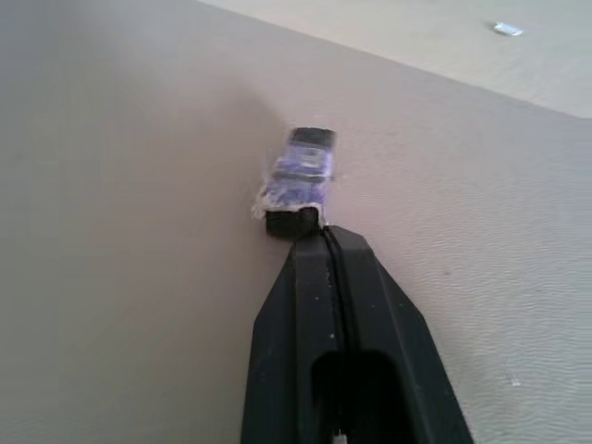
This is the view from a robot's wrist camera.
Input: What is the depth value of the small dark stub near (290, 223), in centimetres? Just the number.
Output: 9.7
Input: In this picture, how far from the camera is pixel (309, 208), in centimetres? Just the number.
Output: 9.5
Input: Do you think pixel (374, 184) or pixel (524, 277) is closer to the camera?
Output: pixel (524, 277)
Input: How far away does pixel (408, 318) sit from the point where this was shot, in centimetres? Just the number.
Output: 6.3
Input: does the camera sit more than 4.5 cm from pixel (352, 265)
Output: Yep.
